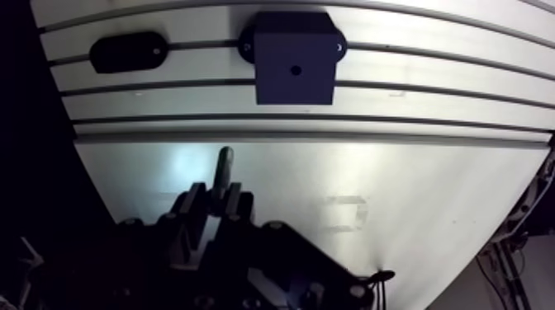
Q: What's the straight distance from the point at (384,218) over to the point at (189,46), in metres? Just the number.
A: 0.415
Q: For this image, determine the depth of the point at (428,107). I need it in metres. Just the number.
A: 0.380
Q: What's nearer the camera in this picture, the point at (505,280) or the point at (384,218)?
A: point at (384,218)
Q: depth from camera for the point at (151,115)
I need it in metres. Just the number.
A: 0.397
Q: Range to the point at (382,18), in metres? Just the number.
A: 0.304
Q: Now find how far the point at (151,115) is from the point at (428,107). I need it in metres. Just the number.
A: 0.368
